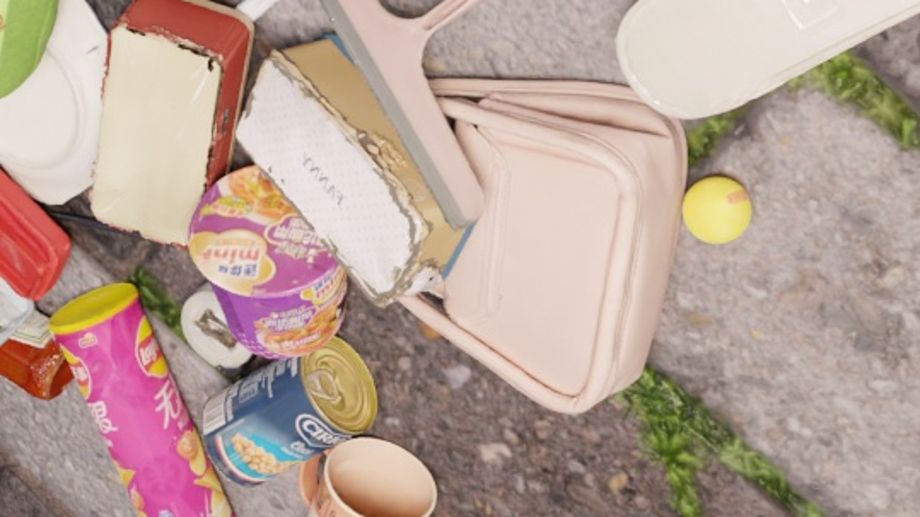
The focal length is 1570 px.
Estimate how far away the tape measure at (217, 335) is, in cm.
115.0
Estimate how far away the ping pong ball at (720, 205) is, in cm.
93.6
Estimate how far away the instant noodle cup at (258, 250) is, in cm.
105.7
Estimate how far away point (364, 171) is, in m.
0.96
